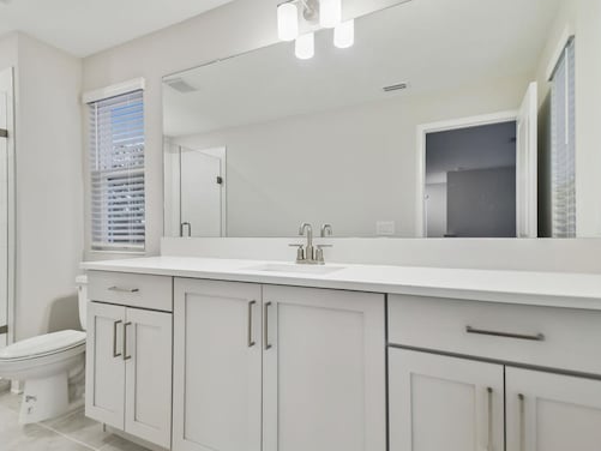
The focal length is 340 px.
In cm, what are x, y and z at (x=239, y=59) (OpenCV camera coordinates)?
(-36, -97, 206)

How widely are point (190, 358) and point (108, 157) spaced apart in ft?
6.48

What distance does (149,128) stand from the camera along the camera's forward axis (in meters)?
2.46

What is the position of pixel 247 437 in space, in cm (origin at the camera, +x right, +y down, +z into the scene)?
(-20, 80, 128)

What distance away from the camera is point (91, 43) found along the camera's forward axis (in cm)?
261

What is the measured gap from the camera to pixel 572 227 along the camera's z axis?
4.23 ft

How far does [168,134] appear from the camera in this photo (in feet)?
7.65

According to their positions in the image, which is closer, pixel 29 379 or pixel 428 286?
pixel 428 286

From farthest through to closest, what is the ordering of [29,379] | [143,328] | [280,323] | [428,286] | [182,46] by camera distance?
[182,46]
[29,379]
[143,328]
[280,323]
[428,286]

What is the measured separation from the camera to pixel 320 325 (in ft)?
3.86

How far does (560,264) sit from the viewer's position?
1.31 m

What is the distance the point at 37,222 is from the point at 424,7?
2.78 m

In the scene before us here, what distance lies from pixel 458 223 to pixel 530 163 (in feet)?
1.15

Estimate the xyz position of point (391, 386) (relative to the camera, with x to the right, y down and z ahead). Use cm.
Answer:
(28, 50, 104)

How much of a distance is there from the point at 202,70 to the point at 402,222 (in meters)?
1.57

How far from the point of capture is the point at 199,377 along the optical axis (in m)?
1.40

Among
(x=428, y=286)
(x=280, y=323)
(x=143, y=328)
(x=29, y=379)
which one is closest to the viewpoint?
(x=428, y=286)

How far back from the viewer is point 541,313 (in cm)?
88

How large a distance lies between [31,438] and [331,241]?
187cm

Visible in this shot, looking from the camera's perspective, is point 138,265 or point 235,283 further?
point 138,265

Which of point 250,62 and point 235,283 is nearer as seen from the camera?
point 235,283

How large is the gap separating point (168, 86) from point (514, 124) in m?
2.05

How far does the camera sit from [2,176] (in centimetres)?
246
